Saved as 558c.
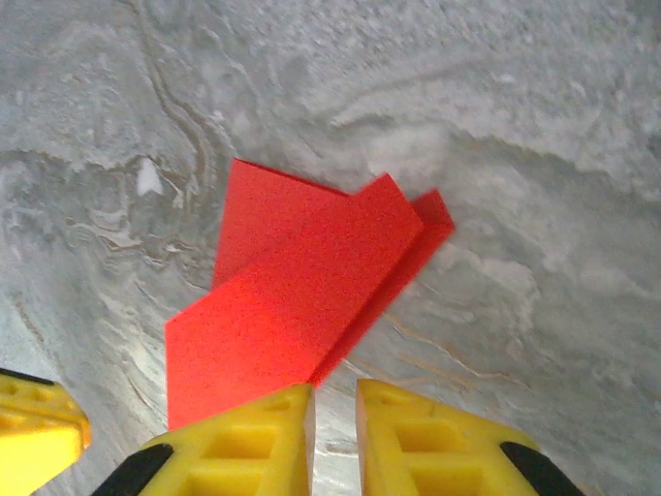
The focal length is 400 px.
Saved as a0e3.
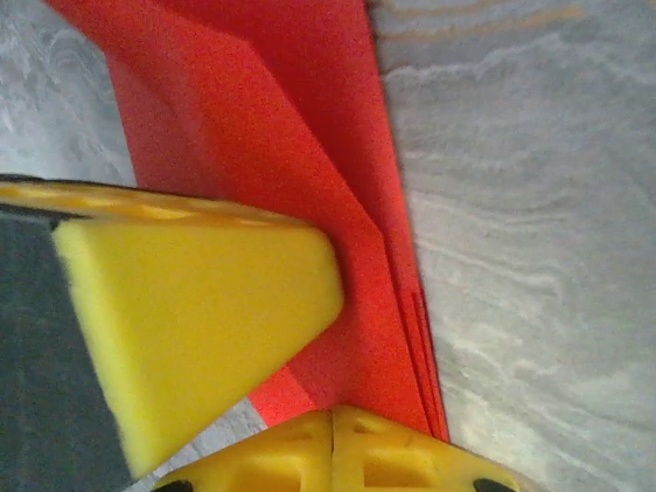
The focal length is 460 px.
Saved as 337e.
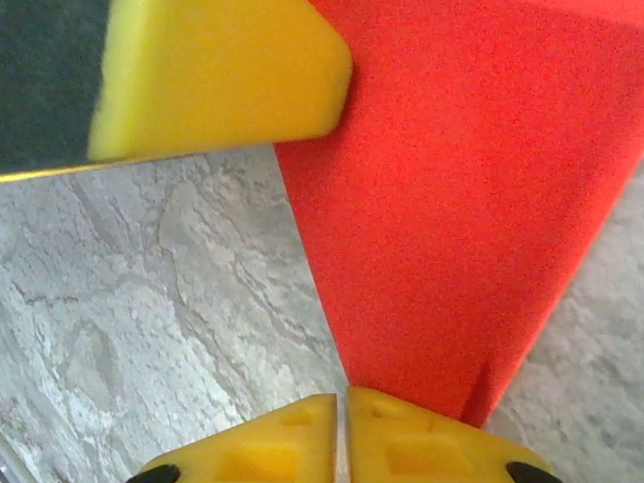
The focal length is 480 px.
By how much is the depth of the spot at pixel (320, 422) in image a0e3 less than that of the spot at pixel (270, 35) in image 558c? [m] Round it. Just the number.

0.06

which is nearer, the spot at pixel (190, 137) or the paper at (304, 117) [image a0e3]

paper at (304, 117)

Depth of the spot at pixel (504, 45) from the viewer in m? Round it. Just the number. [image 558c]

0.10

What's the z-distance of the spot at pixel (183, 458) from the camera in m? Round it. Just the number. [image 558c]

0.06

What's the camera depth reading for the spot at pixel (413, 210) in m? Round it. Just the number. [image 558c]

0.10

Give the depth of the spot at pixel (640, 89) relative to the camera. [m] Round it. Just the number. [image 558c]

0.08

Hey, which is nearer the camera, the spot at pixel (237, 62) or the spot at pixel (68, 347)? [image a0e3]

spot at pixel (68, 347)

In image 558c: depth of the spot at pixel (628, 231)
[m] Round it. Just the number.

0.08

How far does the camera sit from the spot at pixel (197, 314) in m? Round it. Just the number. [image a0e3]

0.06

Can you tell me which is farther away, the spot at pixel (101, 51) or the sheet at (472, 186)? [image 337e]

sheet at (472, 186)

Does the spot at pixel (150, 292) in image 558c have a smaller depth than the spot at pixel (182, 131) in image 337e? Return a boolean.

false

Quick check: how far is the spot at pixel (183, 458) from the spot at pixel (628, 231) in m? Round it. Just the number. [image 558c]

0.09

